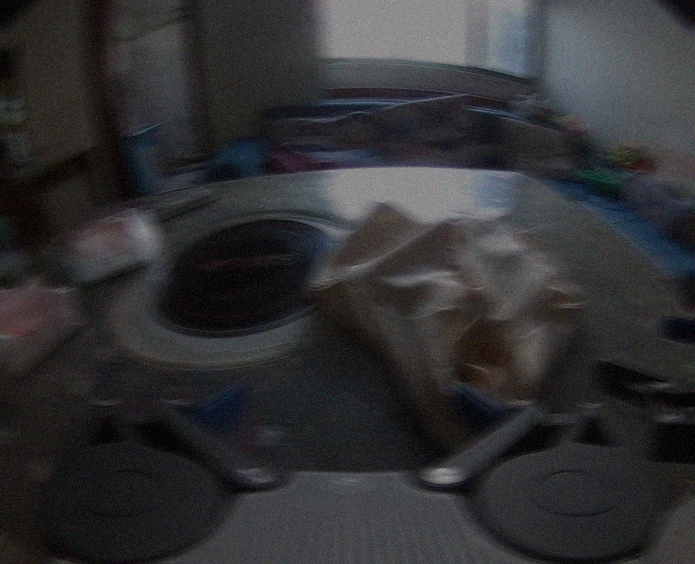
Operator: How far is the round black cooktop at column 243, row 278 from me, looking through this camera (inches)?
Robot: ~13.6 inches
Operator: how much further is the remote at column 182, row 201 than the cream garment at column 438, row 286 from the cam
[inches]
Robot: ~10.1 inches
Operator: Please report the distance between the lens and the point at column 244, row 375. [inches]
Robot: ~9.4 inches
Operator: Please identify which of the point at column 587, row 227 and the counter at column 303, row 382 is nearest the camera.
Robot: the counter at column 303, row 382
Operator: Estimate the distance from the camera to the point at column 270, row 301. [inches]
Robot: ~12.3 inches
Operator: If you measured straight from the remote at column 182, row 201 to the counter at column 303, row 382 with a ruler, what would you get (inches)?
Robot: ~17.9 inches
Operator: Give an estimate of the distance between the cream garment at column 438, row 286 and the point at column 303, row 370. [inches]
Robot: ~4.9 inches
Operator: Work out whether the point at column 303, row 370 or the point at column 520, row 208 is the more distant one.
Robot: the point at column 520, row 208
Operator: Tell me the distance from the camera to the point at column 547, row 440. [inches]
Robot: ~3.1 inches
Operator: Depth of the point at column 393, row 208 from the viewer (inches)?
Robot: ~15.1 inches
